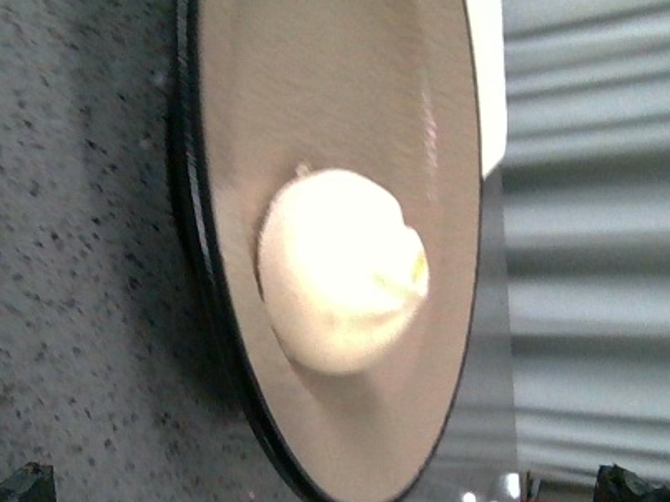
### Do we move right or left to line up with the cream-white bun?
Right

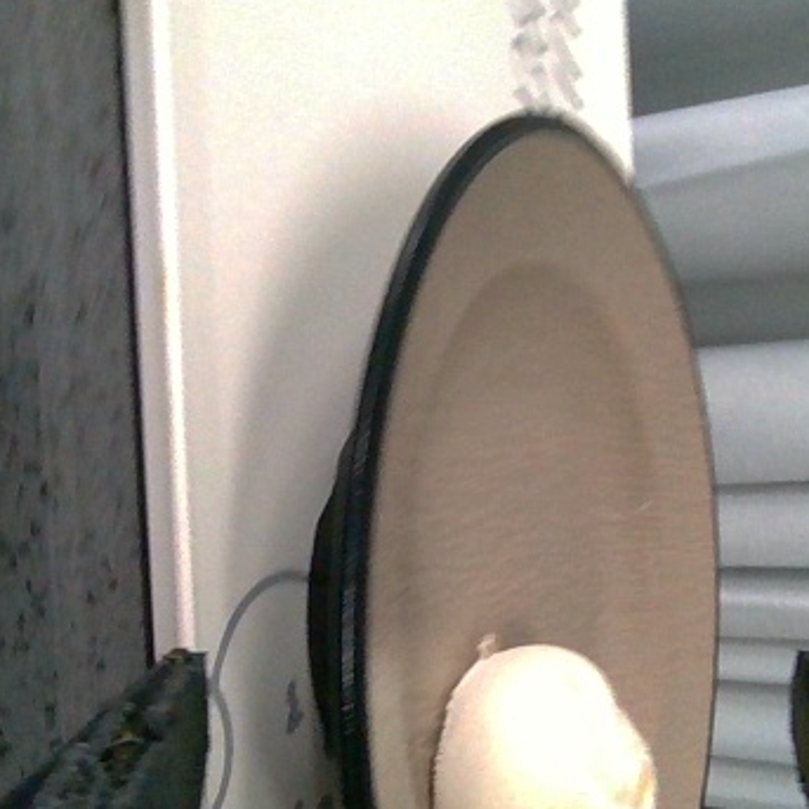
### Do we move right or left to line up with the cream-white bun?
Right

